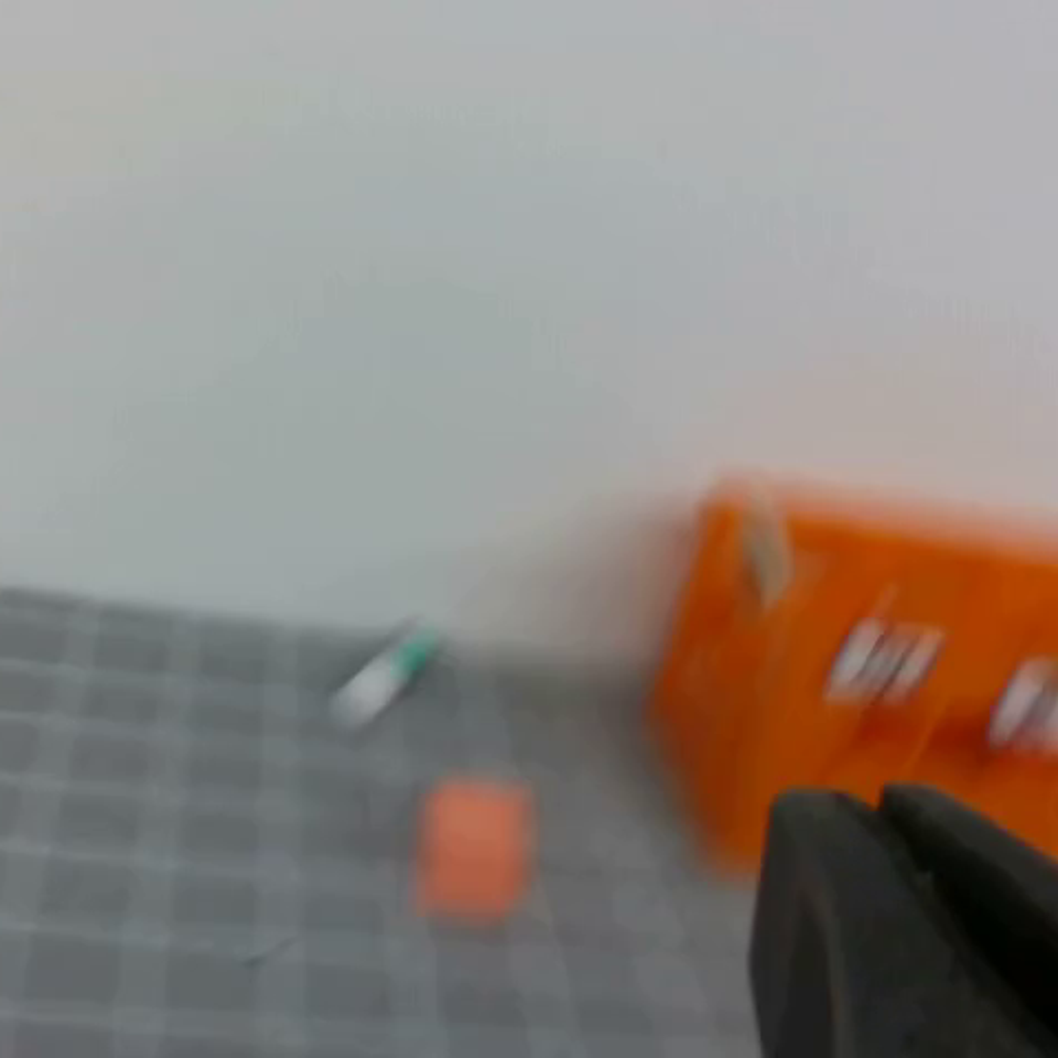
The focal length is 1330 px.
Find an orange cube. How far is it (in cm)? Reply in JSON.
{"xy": [479, 827], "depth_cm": 52.7}
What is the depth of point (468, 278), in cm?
59.9
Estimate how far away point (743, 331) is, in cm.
60.5
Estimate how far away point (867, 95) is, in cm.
55.3
